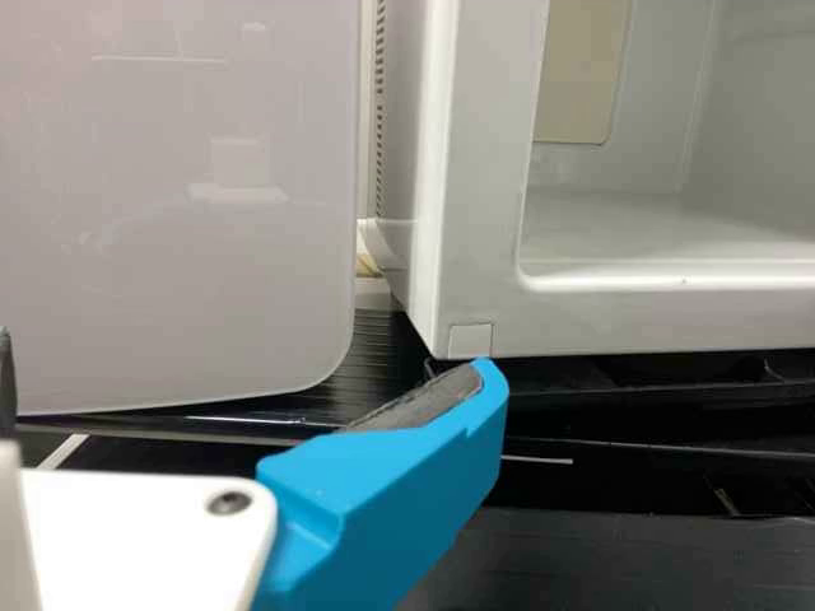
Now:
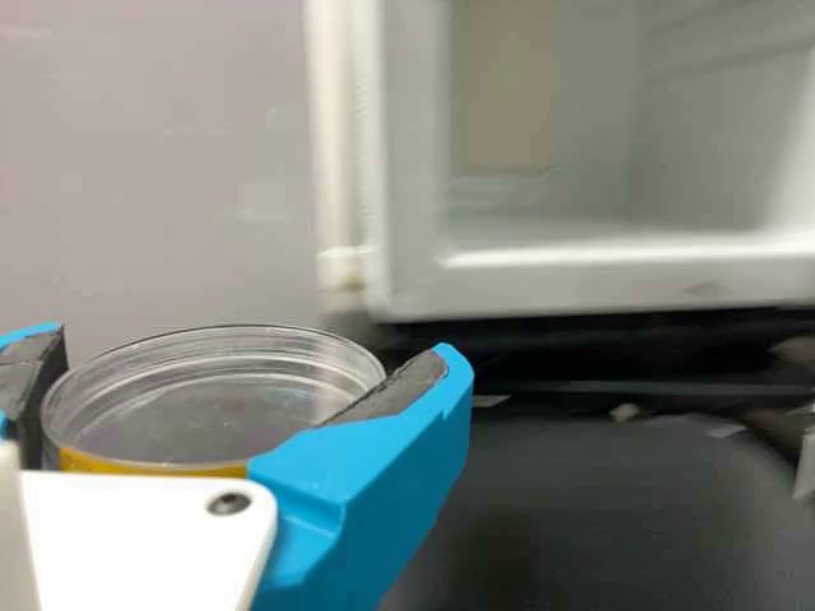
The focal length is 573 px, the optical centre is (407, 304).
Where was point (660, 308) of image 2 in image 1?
[771, 357]
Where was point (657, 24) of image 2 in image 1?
out of view
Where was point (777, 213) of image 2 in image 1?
out of view
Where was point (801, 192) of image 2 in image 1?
out of view
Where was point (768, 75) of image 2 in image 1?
out of view
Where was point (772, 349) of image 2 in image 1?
out of view
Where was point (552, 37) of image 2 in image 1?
out of view
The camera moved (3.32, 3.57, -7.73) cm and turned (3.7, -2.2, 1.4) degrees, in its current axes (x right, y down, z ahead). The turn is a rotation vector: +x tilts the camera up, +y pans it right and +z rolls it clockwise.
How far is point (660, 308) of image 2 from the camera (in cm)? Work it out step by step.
In image 1: (771, 357)
Lens distortion: small
Without the rotation = (771, 357) rotated by (-3.7, 2.2, -1.4) degrees = (807, 387)
Parallax in x = 807 - 660 = 147 px
Pixels from centre = 807 - 407 = 400 px
Depth = (focal length × move right - pixels from centre × move ahead) / parallax = (573 × 3.32 - 400 × (-7.73)) / 147 = (1902.36 - (-3092)) / 147 = 4994.36 / 147 = 34.0 cm
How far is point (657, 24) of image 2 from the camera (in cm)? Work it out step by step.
In image 1: out of view, so can't triangulate
Depth by eye ≈ 53.6 cm
